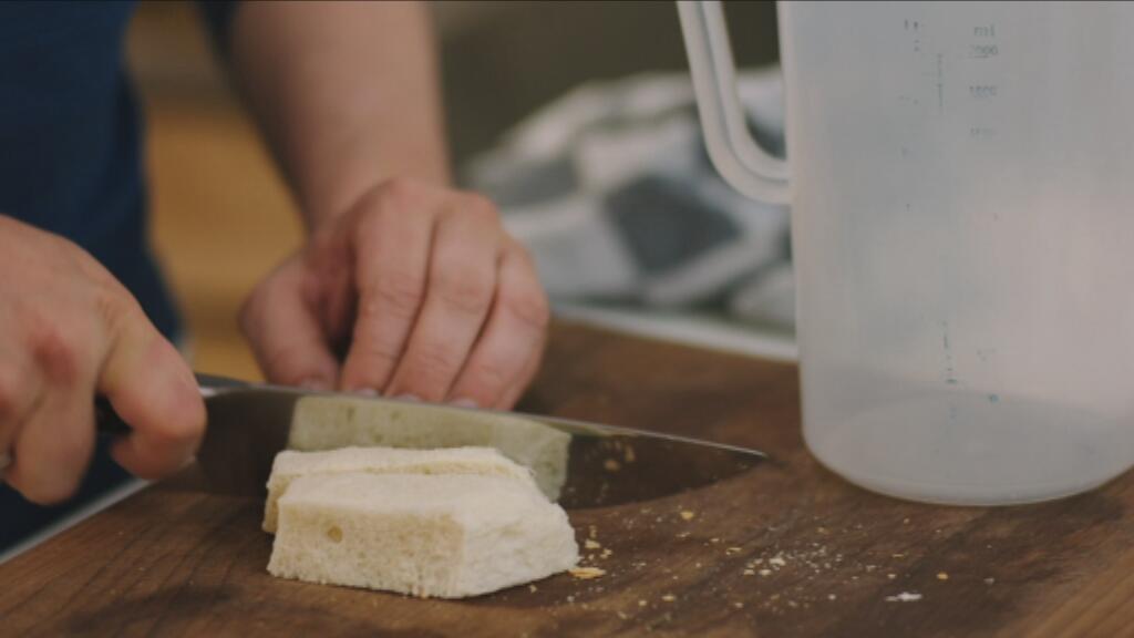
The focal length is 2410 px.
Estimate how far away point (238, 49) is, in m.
0.995
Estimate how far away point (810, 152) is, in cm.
73.8
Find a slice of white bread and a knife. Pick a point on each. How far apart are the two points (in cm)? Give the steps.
Slice of white bread: pixel (420, 533), depth ≈ 70.2 cm
Knife: pixel (418, 423), depth ≈ 76.9 cm
Difference across the image ≈ 2.9 cm
Depth difference = 76.9 − 70.2 = 6.7 cm
Distance = √(difference across the image² + depth difference²) = √(2.9² + 6.7²) = 7.3 cm
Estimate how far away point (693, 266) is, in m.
1.048
